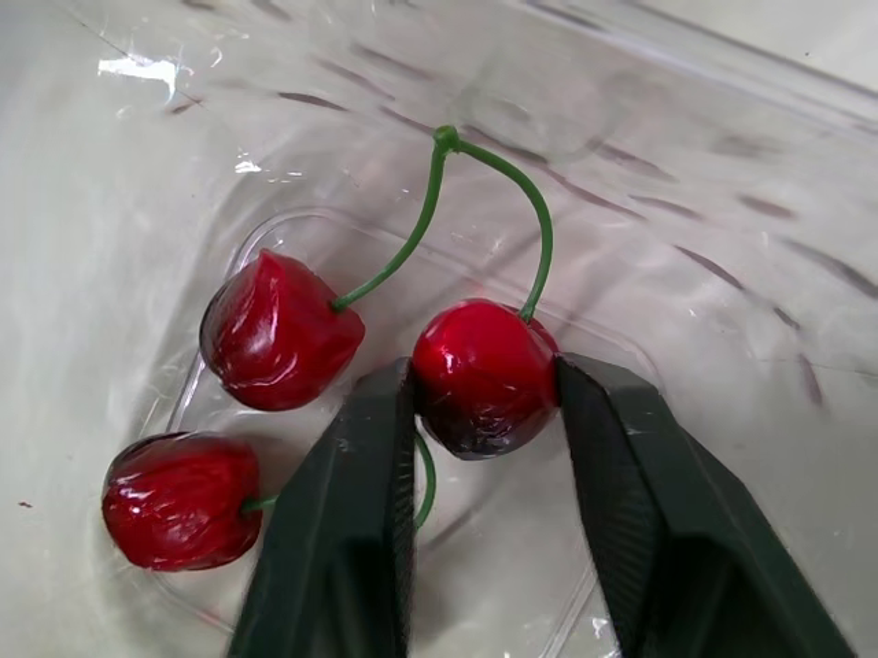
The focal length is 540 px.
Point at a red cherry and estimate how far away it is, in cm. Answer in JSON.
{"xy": [276, 343], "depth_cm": 10.1}
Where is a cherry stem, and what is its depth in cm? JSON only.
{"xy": [446, 140], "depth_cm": 11.0}
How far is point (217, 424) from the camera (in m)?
0.132
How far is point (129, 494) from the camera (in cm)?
10.9
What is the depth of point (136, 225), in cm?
13.4
